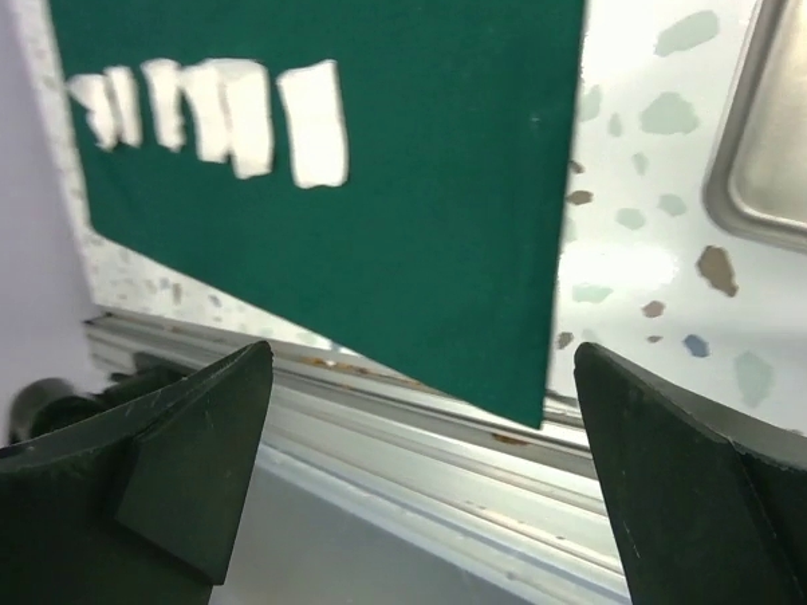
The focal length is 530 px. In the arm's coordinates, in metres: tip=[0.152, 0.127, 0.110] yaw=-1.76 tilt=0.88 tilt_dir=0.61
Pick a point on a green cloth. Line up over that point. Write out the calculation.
Green cloth: at (421, 263)
Where the gripper would land: (585, 277)
Offset right in the picture ≈ -0.091 m
Offset up in the picture ≈ -0.009 m, after correcting for the viewing angle (in raw pixels, the point is above the landing spot)
Picture right, in the arm's axes = (cos(yaw), sin(yaw)) = (cos(-1.76), sin(-1.76)) = (-0.188, -0.982)
Picture up, in the arm's axes = (-sin(yaw), cos(yaw)) = (0.982, -0.188)
Move = offset right × picture right + offset up × picture up = -0.091 × (-0.188, -0.982) + (-0.009) × (0.982, -0.188) = (0.008, 0.091) m
Goal = tip + move = (0.152, 0.127) + (0.008, 0.091) = (0.160, 0.218) m
Length of the move = √(0.008² + 0.091²) = 0.091 m
Lined up before the move (within 0.02 m)? 0.091 ≥ 0.02, so no
